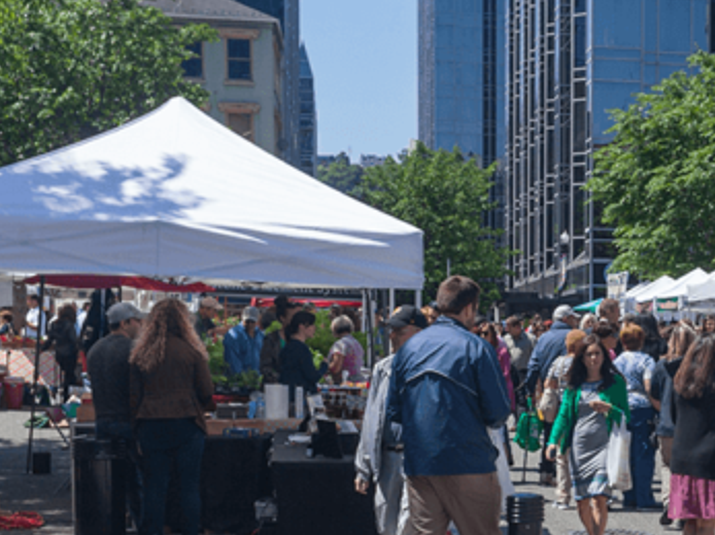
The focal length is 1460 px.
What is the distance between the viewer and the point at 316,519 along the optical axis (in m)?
8.72

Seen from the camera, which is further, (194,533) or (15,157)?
(15,157)

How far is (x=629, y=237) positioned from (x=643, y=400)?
28.2m

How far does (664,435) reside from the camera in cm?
1063

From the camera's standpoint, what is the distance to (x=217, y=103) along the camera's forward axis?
240 ft

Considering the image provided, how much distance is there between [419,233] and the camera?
31.2 ft

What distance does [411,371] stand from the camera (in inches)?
263

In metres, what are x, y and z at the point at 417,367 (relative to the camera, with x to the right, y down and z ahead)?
(0.27, 0.45, 6.66)

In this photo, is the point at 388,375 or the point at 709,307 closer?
the point at 388,375

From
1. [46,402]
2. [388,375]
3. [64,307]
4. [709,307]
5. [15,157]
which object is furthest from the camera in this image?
[15,157]

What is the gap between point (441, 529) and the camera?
6.64 meters

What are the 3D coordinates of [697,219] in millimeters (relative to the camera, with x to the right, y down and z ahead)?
(8734, -1273, 37200)

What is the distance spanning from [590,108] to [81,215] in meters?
46.9

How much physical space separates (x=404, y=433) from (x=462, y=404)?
303 mm

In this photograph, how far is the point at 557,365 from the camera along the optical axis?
426 inches

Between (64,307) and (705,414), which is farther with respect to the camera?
(64,307)

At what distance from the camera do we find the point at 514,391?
18020 mm

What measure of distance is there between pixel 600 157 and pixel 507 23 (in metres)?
38.6

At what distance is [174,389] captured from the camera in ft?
29.3

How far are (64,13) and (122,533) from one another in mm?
36632

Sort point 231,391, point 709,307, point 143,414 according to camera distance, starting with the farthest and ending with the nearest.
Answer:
point 709,307, point 231,391, point 143,414

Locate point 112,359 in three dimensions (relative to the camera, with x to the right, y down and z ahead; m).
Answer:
(-1.46, 0.56, 9.33)

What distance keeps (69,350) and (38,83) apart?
2645cm
